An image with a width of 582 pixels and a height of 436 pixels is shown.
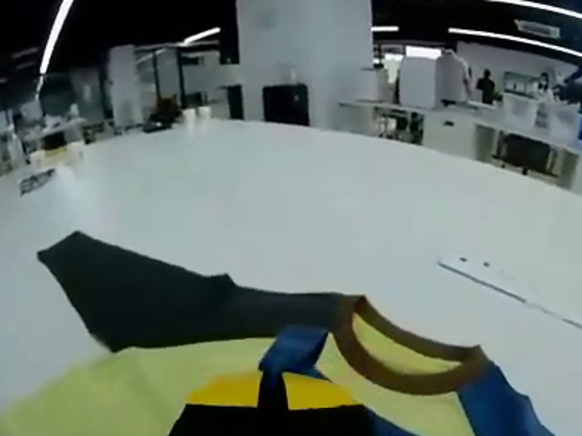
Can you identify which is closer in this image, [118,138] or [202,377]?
[202,377]

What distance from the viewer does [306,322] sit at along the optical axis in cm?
26.8

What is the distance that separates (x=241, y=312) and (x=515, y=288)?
0.31m

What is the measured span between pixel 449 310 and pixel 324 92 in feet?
9.03

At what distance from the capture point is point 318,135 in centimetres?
104.9

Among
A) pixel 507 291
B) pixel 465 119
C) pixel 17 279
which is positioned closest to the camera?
pixel 507 291

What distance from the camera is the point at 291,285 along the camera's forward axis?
1.062 feet

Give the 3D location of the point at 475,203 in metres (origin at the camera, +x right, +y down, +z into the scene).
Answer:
(0.344, -0.030, 0.513)

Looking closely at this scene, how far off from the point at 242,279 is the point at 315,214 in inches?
7.34

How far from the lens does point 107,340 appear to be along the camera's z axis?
24.2 centimetres

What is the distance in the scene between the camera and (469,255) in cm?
36.2

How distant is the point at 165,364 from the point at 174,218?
300 mm

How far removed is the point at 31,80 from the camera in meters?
4.03

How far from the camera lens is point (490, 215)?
46.8 centimetres

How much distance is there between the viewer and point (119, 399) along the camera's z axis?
0.605 ft

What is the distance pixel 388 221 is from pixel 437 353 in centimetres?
25.5

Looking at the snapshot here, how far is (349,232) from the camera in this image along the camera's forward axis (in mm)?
429

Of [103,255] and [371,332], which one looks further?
[103,255]

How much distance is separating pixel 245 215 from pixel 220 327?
0.792ft

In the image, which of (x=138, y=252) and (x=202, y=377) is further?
(x=138, y=252)

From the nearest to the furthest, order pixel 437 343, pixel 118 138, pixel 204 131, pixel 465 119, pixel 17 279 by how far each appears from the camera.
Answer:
pixel 437 343
pixel 17 279
pixel 204 131
pixel 118 138
pixel 465 119

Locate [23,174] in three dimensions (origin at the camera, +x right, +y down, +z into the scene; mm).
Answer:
(-1036, -192, 887)

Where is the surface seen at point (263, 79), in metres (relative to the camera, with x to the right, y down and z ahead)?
(-0.264, -1.417, 2.977)
